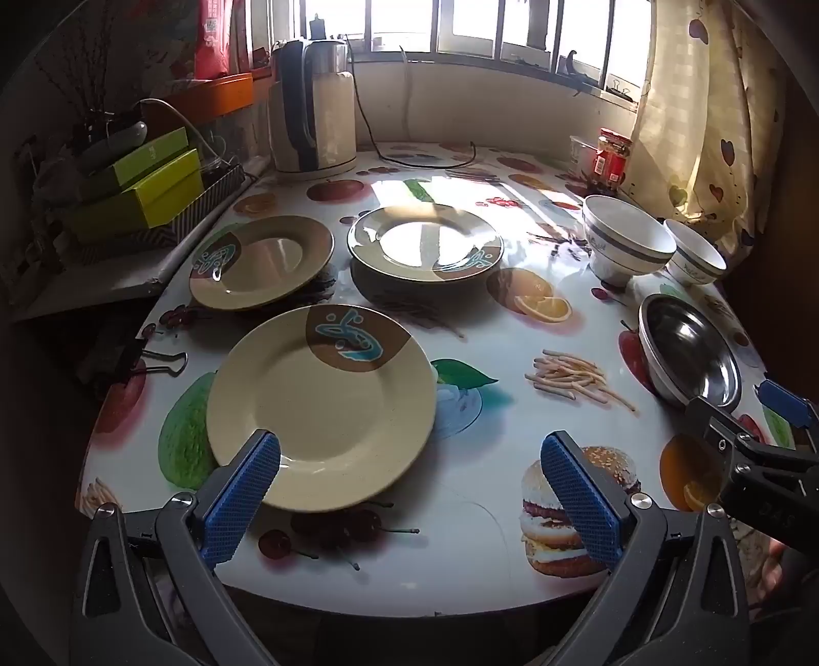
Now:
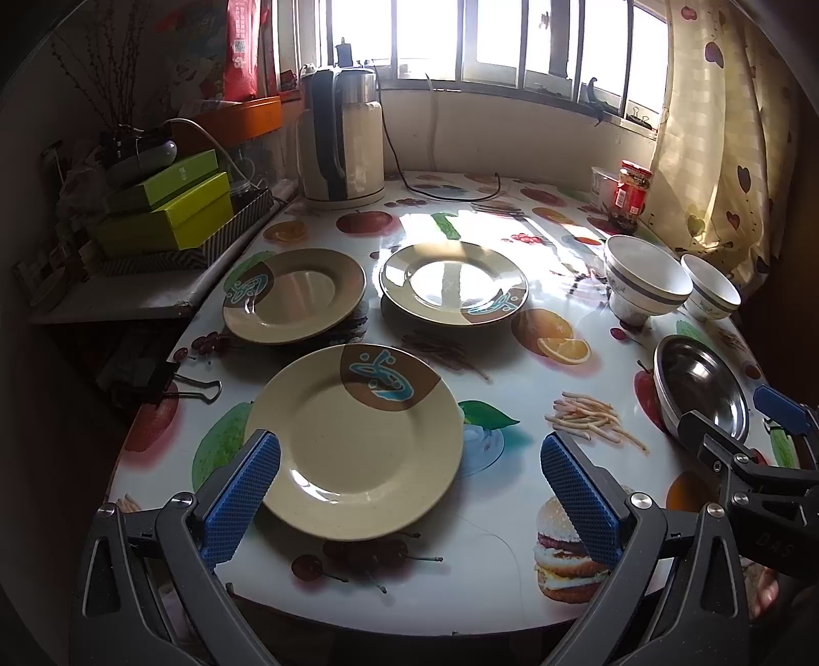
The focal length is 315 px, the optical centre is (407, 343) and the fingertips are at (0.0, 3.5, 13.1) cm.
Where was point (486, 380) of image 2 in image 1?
[460, 338]
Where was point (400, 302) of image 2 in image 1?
[369, 262]
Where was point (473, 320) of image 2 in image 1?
[446, 277]
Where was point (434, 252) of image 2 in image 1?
[405, 214]
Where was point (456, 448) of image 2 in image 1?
[429, 408]
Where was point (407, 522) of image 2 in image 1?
[378, 489]
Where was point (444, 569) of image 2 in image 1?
[421, 541]
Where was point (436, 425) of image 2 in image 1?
[407, 385]
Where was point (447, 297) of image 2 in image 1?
[418, 256]
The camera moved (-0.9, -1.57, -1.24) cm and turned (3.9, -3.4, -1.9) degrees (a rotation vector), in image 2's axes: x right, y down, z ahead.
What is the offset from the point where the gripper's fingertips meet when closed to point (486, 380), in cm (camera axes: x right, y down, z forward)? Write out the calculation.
Match in image 1: (460, 338)
Lens distortion: too large to triangulate
Depth ≈ 24.0 cm
Right of the camera ≈ 6.2 cm
Down from the camera ≈ 2.9 cm
Offset = (right, down, depth) − fingertips = (6.2, 2.9, 24.0) − (0.0, 3.5, 13.1) = (6.2, -0.6, 10.9) cm
Is that point where the fingertips would close? no
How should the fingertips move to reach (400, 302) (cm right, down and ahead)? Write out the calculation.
Match in image 1: (369, 262)
Lens distortion: too large to triangulate
Depth ≈ 27.4 cm
Right of the camera = (x − centre x) × depth / focal length = (400 − 407) × 27.4 / 315 = -0.6 cm
Down from the camera = (y − centre y) × depth / focal length = (302 − 343) × 27.4 / 315 = -3.6 cm
Offset = (right, down, depth) − fingertips = (-0.6, -3.6, 27.4) − (0.0, 3.5, 13.1) = (-0.6, -7.1, 14.3) cm
Is that point where the fingertips would close? no
